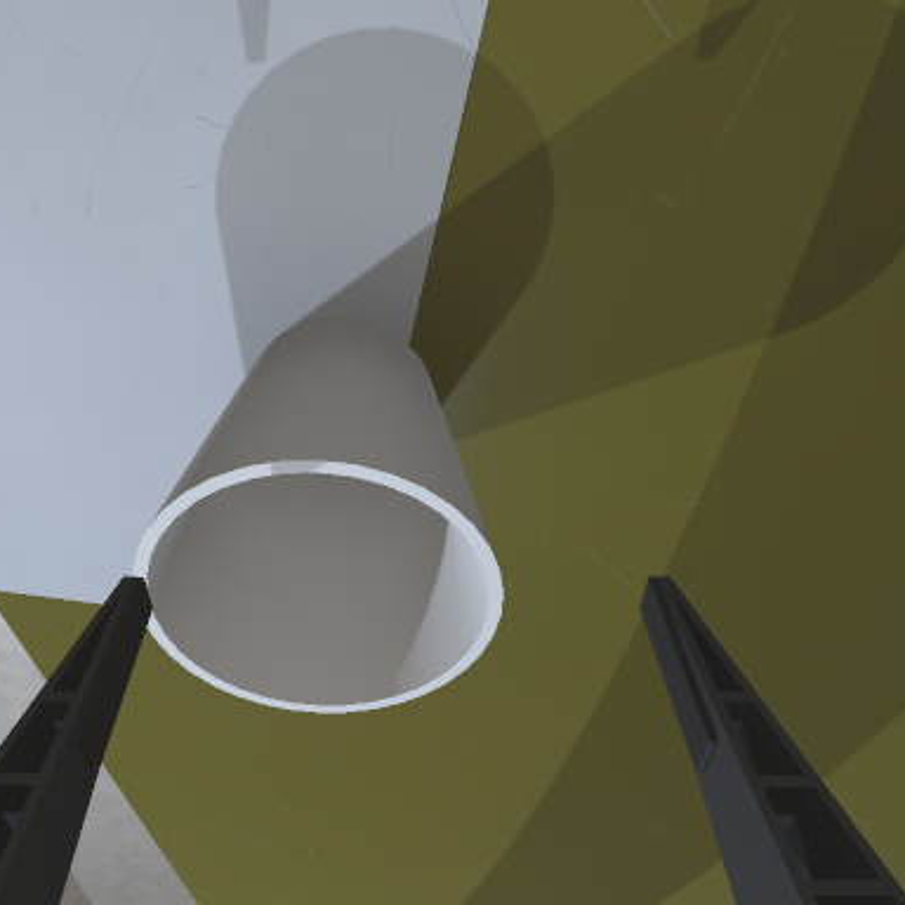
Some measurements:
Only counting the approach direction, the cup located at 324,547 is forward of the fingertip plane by 7 cm.
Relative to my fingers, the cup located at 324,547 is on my left.
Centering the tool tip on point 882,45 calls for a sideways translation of 11 cm right.
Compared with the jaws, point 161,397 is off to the left.
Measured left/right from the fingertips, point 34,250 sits 10 cm left.
